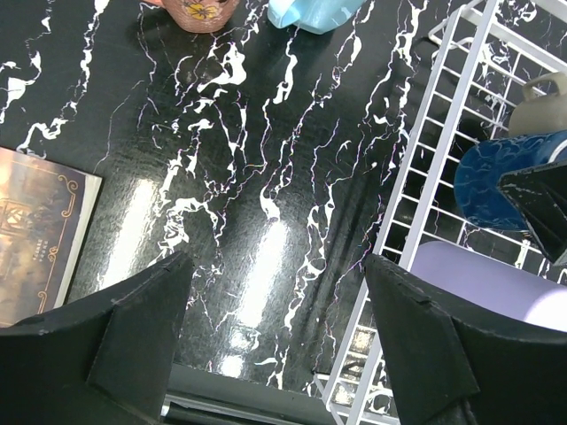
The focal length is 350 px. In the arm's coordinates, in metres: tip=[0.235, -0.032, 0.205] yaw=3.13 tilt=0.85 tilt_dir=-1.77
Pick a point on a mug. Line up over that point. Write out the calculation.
Mug: pixel (193, 15)
Where the gripper would land: (238, 227)
Offset right in the image ≈ -0.042 m
Offset up in the image ≈ 0.169 m
Image right, in the arm's axes = (cos(yaw), sin(yaw)) = (cos(3.13), sin(3.13)) = (-1.000, 0.012)
Image up, in the arm's axes = (-sin(yaw), cos(yaw)) = (-0.012, -1.000)
Move = offset right × image right + offset up × image up = -0.042 × (-1.000, 0.012) + 0.169 × (-0.012, -1.000) = (0.040, -0.170) m
Goal = tip + move = (0.235, -0.032) + (0.040, -0.170) = (0.275, -0.202) m
Distance to move = √(0.040² + (-0.170)²) = 0.175 m
Lined up before moving (within 0.02 m)? 0.175 ≥ 0.02, so no
